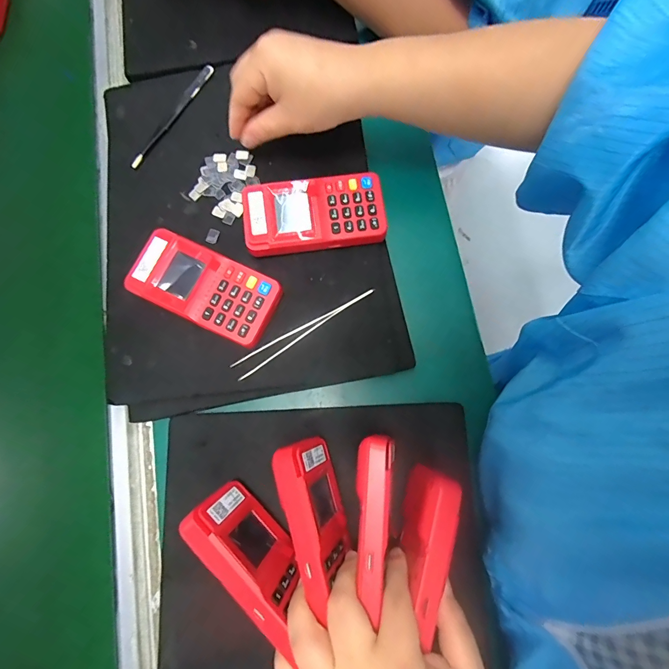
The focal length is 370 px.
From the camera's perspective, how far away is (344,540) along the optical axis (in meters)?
0.28

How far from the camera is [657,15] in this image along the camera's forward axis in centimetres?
20.3

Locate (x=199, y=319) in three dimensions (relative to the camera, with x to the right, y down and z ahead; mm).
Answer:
(-111, -12, 300)

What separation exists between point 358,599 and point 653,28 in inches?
14.39

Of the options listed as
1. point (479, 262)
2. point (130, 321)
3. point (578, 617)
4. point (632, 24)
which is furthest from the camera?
point (479, 262)

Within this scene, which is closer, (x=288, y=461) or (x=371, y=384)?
(x=288, y=461)

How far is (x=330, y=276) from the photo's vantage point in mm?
324

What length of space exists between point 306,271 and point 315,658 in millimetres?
268

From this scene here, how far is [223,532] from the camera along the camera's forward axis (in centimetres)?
24.3

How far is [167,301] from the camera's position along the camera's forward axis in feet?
0.99

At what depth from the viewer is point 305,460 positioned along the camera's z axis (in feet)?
0.85

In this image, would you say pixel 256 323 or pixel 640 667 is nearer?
pixel 640 667

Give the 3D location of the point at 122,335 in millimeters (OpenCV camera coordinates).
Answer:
(-184, 1, 317)

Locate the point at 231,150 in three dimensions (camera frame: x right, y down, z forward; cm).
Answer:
(-9.8, -17.5, 34.7)

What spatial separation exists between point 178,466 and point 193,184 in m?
0.26

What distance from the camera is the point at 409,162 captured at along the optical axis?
35.4 cm

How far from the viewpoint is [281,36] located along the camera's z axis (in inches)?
10.31

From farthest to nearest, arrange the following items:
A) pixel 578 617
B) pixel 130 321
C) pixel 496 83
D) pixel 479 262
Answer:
pixel 479 262 → pixel 130 321 → pixel 496 83 → pixel 578 617

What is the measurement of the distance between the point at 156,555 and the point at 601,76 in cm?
45.1

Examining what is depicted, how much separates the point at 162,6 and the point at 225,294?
14.20 inches

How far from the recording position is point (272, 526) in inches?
11.08

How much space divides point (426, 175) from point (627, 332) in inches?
9.50
